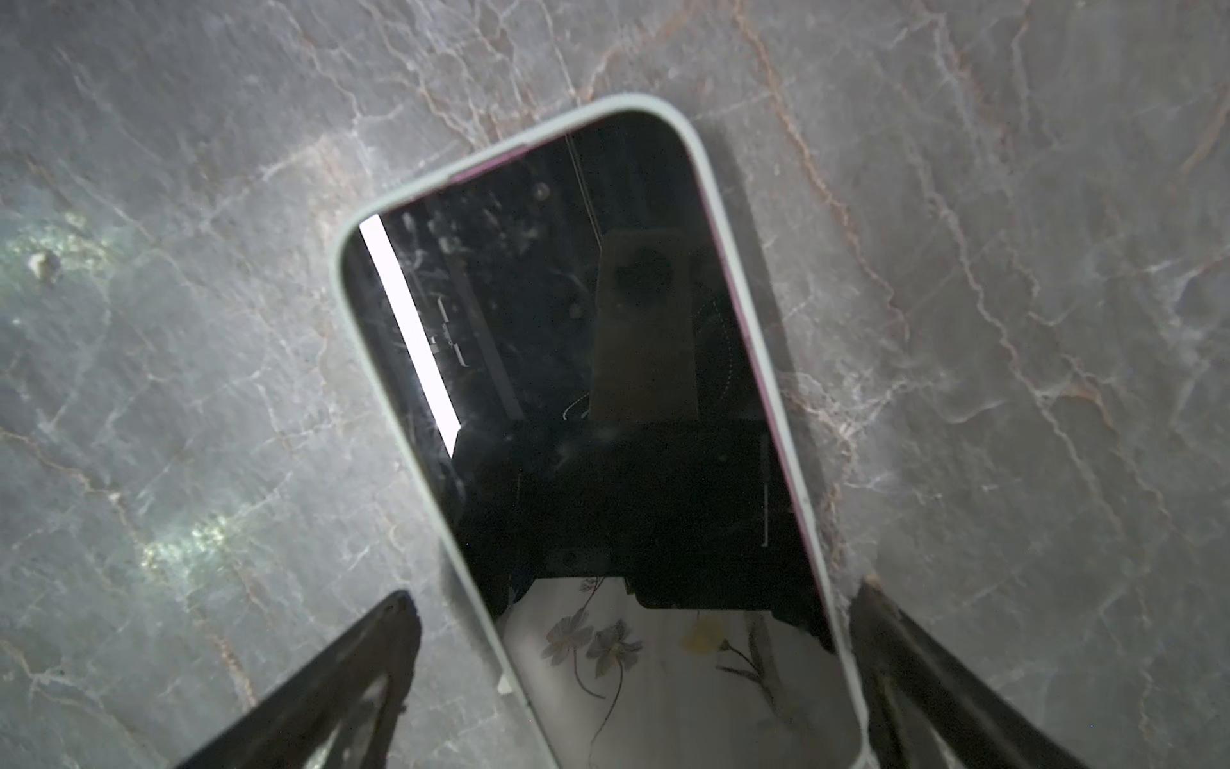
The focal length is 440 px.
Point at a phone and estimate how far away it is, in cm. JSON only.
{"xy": [544, 281], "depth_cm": 8.6}
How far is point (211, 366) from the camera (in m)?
0.096
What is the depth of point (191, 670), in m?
0.109
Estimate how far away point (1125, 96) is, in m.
0.087
